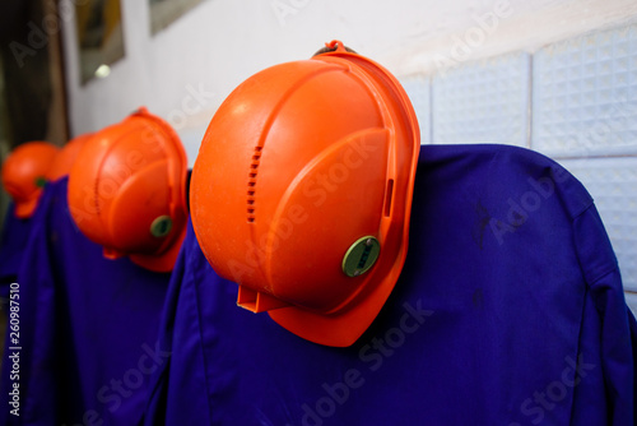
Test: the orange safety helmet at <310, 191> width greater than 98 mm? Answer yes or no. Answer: yes
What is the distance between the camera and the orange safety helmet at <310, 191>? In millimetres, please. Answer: The depth is 460 mm.
